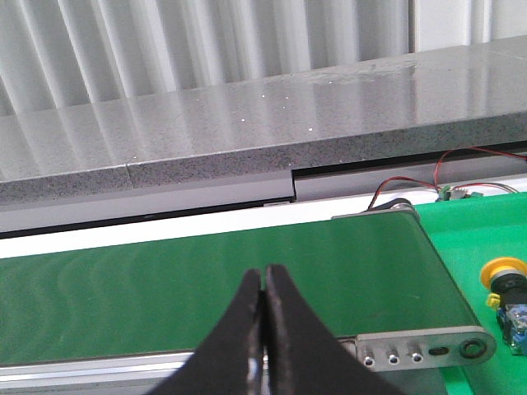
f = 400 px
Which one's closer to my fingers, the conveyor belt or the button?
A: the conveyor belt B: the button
A
